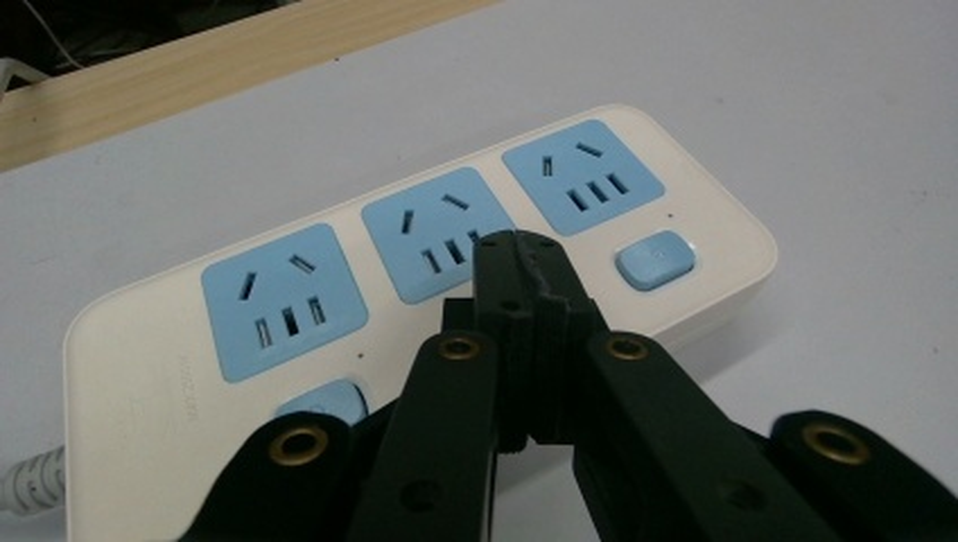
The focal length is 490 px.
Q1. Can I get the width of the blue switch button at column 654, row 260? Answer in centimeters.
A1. Best guess: 1.2 cm.

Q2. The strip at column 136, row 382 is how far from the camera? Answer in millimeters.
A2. Roughly 106 mm from the viewpoint.

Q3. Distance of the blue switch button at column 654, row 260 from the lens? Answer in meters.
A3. Approximately 0.116 m.

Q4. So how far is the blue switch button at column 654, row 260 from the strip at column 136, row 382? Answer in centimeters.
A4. Close to 12.0 cm.

